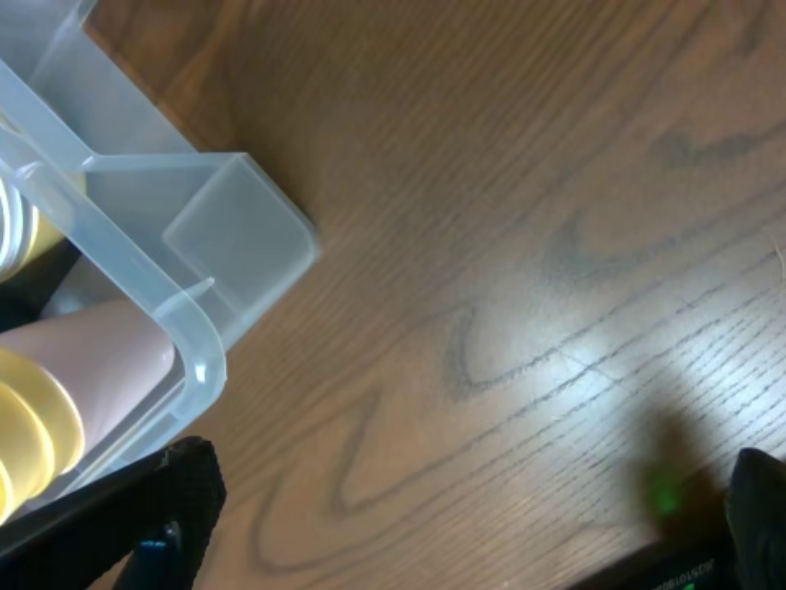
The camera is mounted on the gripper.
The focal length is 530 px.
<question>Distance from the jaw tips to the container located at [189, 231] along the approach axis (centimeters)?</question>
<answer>21.7</answer>
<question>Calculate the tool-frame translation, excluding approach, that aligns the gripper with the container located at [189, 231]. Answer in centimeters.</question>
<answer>left: 16.0, down: 2.3</answer>
